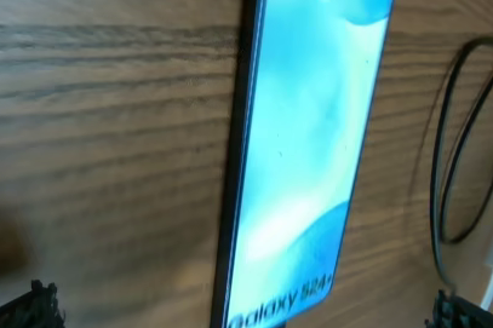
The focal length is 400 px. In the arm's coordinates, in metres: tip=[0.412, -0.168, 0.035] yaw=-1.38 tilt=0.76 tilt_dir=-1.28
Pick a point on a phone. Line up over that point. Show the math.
Phone: at (316, 9)
Spot straight below the gripper: (147, 236)
Gap right in the picture ≈ 0.067 m
Gap up in the picture ≈ 0.068 m
Picture right, in the arm's axes = (cos(yaw), sin(yaw)) = (cos(-1.38), sin(-1.38)) = (0.190, -0.982)
Picture up, in the arm's axes = (-sin(yaw), cos(yaw)) = (0.982, 0.190)
Move = gap right × picture right + gap up × picture up = 0.067 × (0.190, -0.982) + 0.068 × (0.982, 0.190) = (0.080, -0.053) m
Target = tip + move = (0.412, -0.168) + (0.080, -0.053) = (0.492, -0.221) m
Distance to move = √(0.080² + (-0.053)²) = 0.096 m
Lined up to begin with (within 0.02 m)? 0.096 ≥ 0.02, so no
